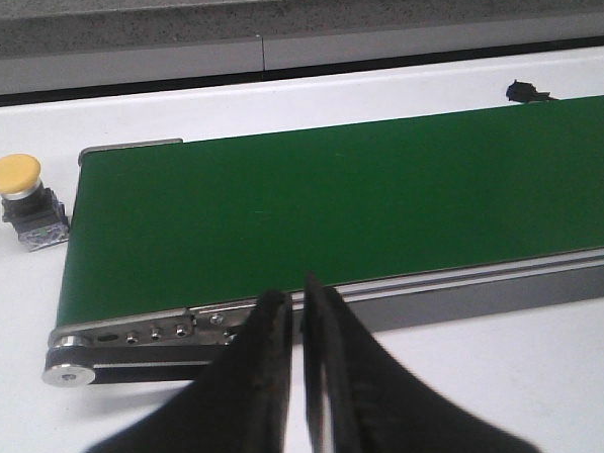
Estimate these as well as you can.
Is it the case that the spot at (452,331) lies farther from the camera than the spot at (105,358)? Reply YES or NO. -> YES.
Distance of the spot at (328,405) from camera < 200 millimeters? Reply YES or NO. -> YES.
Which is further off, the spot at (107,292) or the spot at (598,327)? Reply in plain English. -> The spot at (598,327) is farther.
